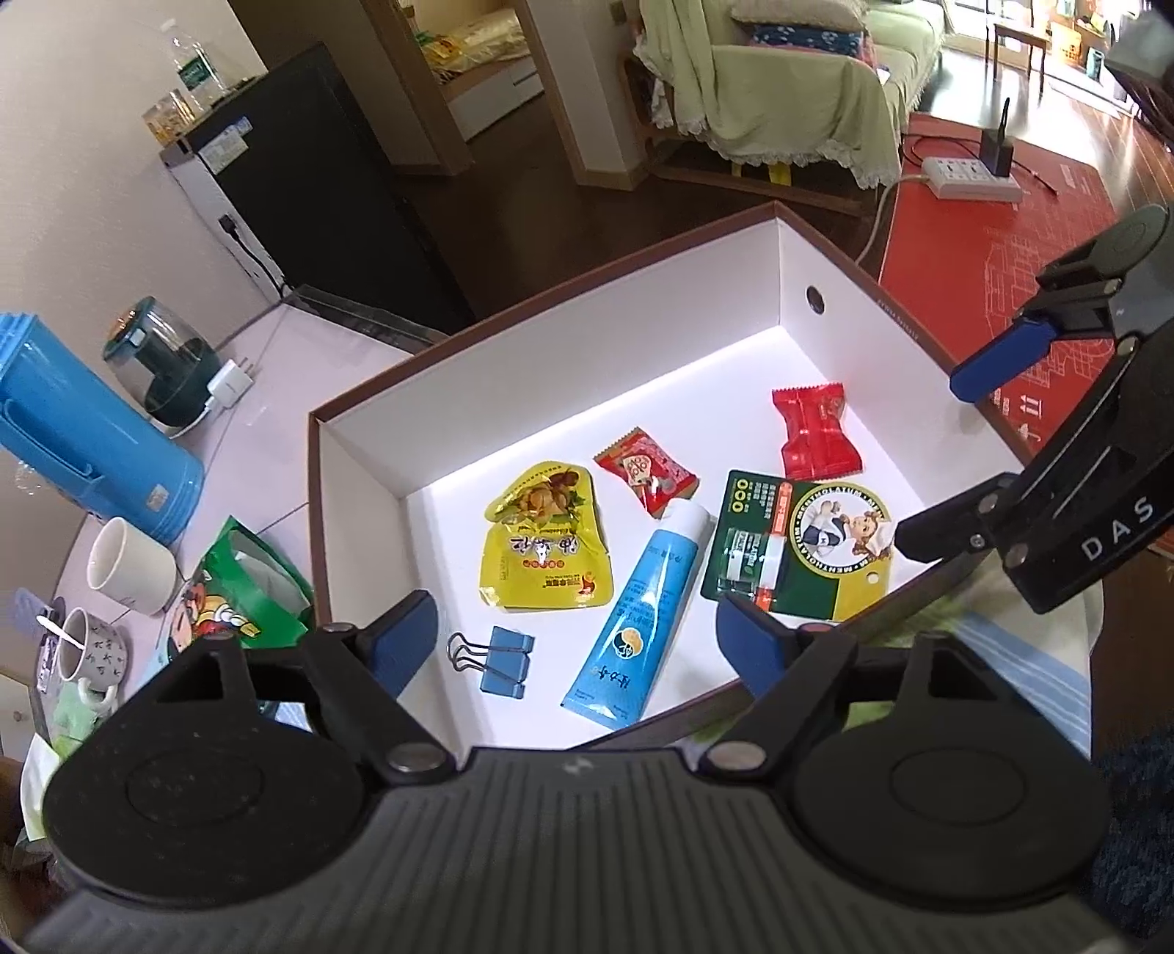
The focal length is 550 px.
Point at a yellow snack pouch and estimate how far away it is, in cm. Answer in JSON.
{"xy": [544, 540], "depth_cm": 35.1}
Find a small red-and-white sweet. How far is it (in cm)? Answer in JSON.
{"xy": [646, 470], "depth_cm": 35.4}
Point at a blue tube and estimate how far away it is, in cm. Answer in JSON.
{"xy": [639, 621], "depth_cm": 30.3}
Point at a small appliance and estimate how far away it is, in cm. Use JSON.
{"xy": [166, 364], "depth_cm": 54.9}
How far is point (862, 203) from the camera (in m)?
1.496
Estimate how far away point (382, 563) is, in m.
0.340
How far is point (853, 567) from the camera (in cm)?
29.5
